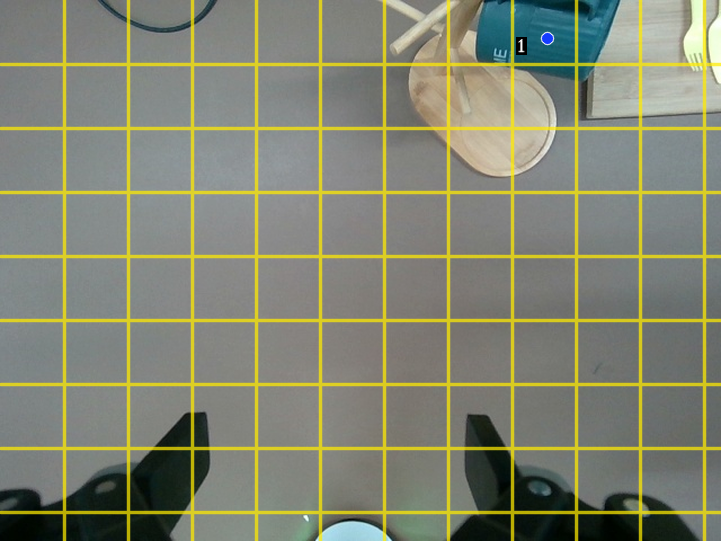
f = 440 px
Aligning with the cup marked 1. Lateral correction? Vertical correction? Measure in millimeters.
158 mm right, 237 mm up.

